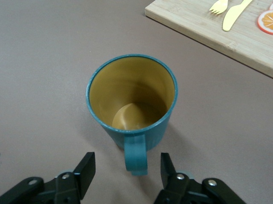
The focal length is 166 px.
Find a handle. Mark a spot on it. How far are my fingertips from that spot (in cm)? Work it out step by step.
Where the fingertips would meet: pixel (127, 166), depth ≈ 16.4 cm
Handle: pixel (136, 159), depth ≈ 13.1 cm
Ahead = object depth − fingertip depth = 13.1 − 16.4 = -3.3 cm
Right of the fingertips ≈ 0.9 cm
Down from the fingertips ≈ -1.8 cm
Distance = √(ahead² + right² + down²) = √((-3.3)² + 0.9² + (-1.8)²) = 3.9 cm
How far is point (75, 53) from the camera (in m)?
0.312
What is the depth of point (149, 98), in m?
0.228
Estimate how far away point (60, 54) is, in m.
0.314
